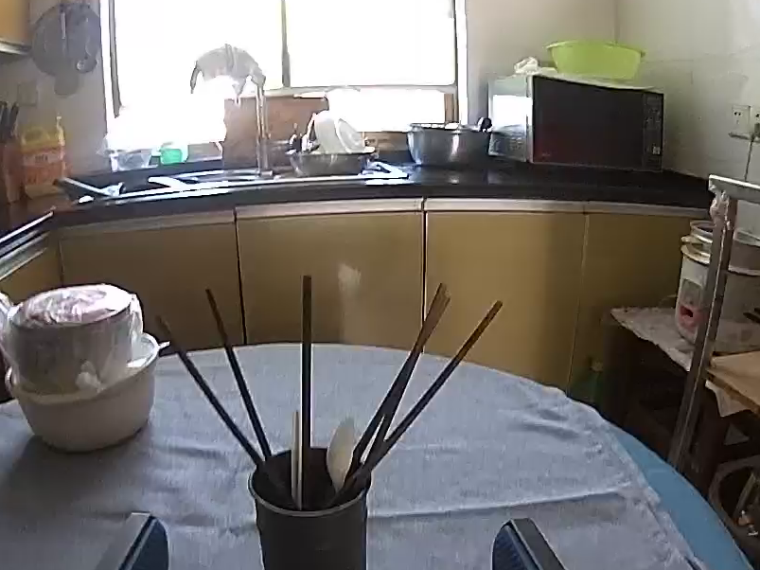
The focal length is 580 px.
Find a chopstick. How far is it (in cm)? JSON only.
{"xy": [360, 479], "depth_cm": 37.6}
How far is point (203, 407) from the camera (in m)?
0.69
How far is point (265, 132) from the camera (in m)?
1.57
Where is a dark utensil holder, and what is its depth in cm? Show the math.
Pixel: (312, 552)
Opposite edges: (258, 534), (365, 537)
Size in the image = √((365 - 258)² + (537 - 534)²) = 107 px
Actual size ≈ 7.1 cm
Depth = focal length × actual size / size in the image = 580 × 7.1 / 107 = 38.5 cm
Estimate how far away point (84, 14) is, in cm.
146.3
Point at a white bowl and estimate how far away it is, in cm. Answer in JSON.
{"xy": [65, 419], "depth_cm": 56.0}
